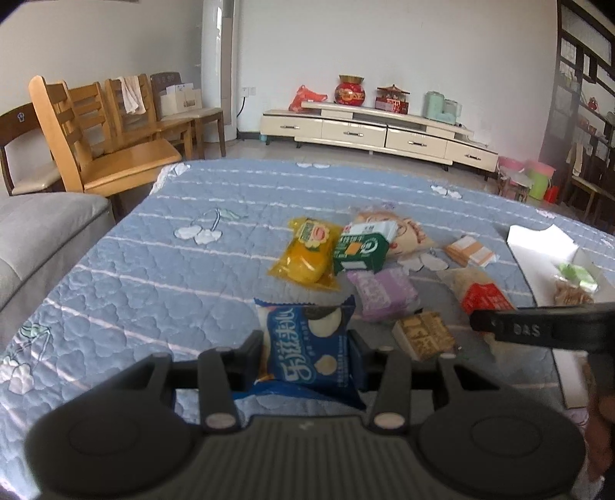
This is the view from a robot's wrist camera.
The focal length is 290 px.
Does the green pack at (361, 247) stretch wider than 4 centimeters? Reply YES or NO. YES
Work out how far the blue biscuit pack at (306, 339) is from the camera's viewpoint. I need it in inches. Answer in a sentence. In this image, the depth of the blue biscuit pack at (306, 339) is roughly 5.1 inches.
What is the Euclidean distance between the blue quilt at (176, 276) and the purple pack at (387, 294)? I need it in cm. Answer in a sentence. The blue quilt at (176, 276) and the purple pack at (387, 294) sit about 22.1 centimeters from each other.
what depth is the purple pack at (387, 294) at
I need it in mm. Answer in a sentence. The depth of the purple pack at (387, 294) is 253 millimeters.
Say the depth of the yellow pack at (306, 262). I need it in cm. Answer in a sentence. The z-distance from the camera to the yellow pack at (306, 262) is 27.2 centimeters.
